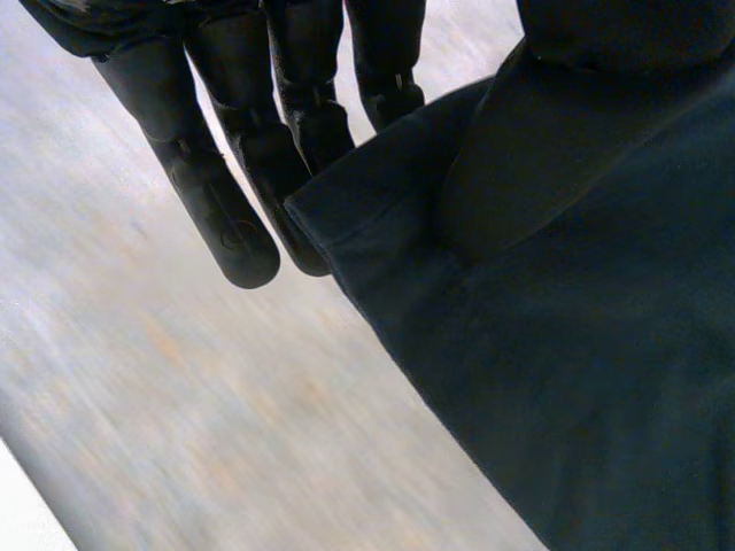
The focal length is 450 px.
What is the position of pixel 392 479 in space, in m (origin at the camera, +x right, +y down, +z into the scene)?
(0.029, 0.243, 0.545)

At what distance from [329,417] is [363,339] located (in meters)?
0.108

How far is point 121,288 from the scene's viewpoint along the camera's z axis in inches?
24.48

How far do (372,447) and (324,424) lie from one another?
0.218 feet

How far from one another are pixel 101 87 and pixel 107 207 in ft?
0.666

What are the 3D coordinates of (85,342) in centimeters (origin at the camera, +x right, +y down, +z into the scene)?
(-38.3, 8.6, 60.5)

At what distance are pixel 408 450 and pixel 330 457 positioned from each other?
0.097 meters

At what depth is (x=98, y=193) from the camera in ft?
2.155

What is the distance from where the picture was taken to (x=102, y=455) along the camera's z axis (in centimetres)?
56.7

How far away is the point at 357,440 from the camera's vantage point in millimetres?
560

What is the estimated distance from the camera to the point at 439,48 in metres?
0.711

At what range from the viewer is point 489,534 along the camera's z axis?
524 mm

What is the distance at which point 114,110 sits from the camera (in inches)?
27.12

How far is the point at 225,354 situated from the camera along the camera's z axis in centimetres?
59.5

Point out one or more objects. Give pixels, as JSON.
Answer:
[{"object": "shorts", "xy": [551, 343]}]
